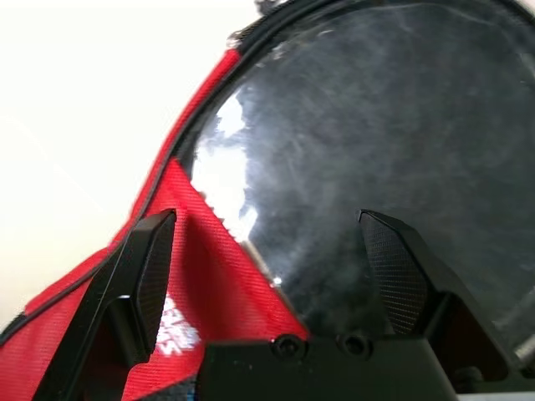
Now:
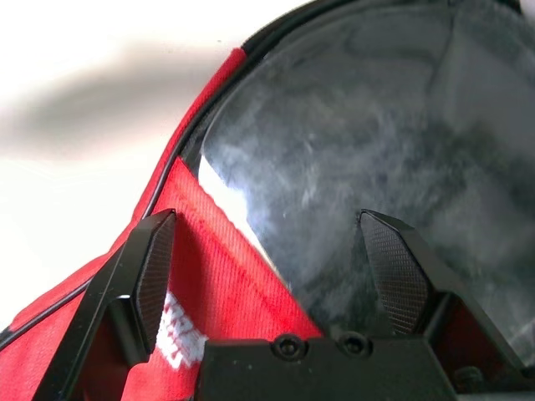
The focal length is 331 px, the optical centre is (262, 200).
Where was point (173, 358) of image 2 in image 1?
[165, 345]
